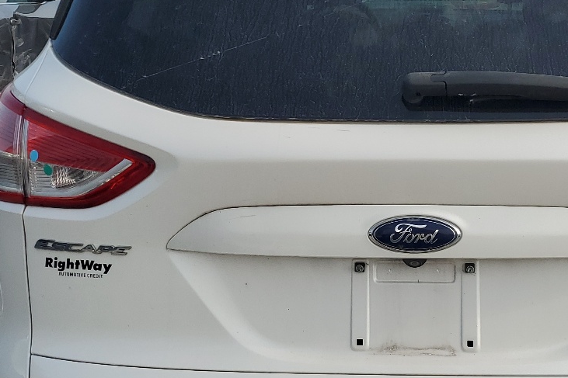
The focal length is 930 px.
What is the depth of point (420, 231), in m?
1.469
